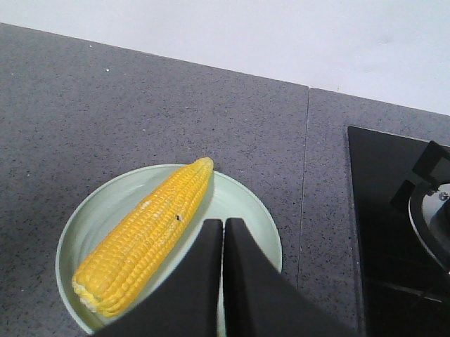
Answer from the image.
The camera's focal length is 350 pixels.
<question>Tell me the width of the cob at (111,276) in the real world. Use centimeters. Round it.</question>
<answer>about 5 centimeters</answer>
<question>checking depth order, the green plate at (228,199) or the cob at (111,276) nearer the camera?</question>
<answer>the cob</answer>
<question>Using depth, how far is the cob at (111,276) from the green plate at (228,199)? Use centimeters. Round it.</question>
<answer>about 15 centimeters</answer>
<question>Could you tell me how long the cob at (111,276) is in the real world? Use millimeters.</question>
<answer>about 170 millimeters</answer>
